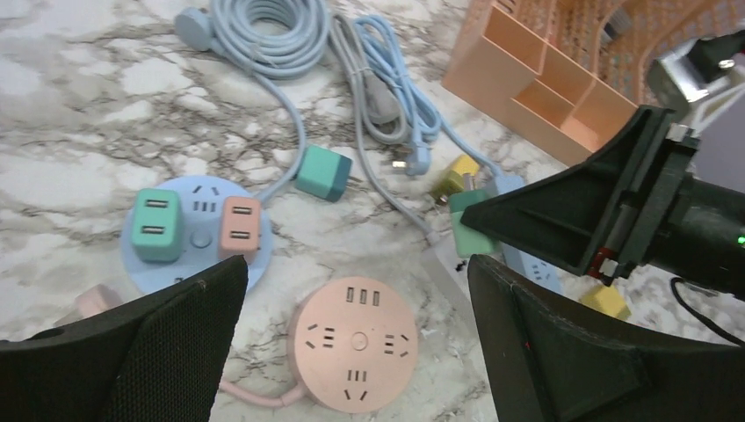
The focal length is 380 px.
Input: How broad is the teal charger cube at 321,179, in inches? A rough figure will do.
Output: 2
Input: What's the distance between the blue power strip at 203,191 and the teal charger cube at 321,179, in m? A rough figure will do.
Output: 0.10
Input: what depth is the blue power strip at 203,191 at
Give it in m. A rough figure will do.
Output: 0.31
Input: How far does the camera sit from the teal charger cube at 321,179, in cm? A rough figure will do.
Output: 35
